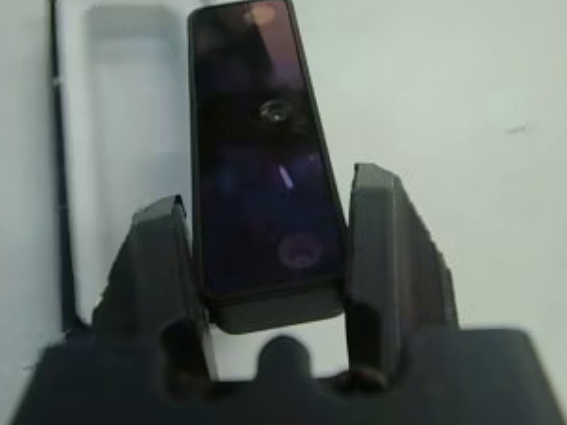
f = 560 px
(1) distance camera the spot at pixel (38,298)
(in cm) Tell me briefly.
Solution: Relative to the camera, the spot at pixel (38,298) sits at a depth of 16.5 cm.
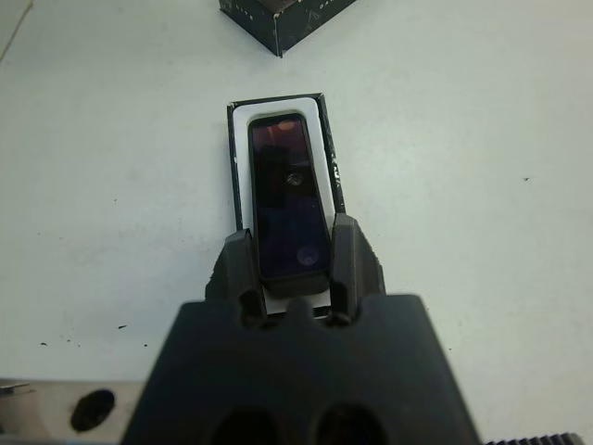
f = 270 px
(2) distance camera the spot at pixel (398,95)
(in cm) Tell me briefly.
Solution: Relative to the camera, the spot at pixel (398,95) sits at a depth of 17.0 cm.
